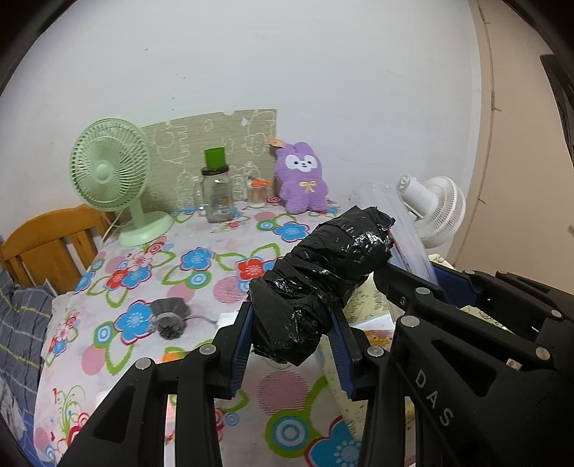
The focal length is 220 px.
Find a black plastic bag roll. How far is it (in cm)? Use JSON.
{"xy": [293, 299], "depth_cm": 10.5}
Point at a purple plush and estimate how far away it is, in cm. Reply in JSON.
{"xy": [304, 190], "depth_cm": 56.1}
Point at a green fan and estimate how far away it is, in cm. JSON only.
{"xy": [110, 184], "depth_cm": 33.2}
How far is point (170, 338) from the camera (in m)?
0.26
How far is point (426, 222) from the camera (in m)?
0.67
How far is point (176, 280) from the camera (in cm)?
36.3
